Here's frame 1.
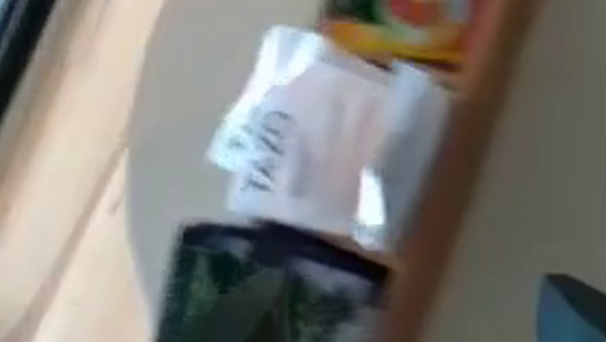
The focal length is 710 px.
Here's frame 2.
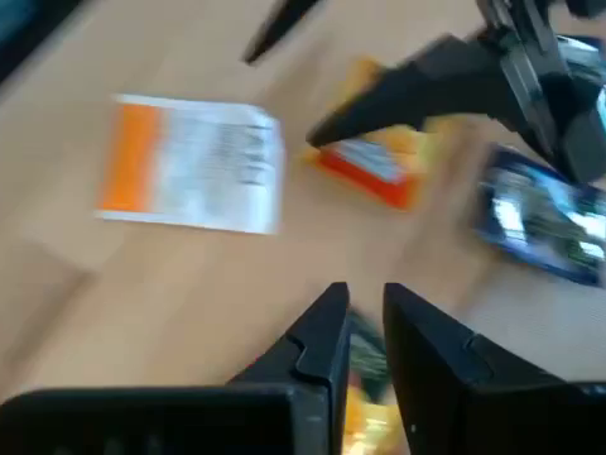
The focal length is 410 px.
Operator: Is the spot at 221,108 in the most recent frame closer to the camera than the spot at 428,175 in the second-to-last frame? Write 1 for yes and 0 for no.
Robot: 1
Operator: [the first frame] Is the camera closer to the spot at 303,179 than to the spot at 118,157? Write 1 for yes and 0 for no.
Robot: 1
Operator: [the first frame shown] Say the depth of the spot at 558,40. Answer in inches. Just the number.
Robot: 12.0
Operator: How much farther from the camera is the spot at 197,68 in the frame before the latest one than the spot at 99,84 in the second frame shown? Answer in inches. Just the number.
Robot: 7.2
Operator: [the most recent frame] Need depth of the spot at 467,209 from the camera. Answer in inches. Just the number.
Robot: 8.4
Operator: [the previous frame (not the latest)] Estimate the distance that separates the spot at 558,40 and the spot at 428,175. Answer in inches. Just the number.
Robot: 3.8
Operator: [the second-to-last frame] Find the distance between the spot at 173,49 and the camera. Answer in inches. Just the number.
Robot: 16.0
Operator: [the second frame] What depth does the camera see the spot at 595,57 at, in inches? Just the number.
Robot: 9.9
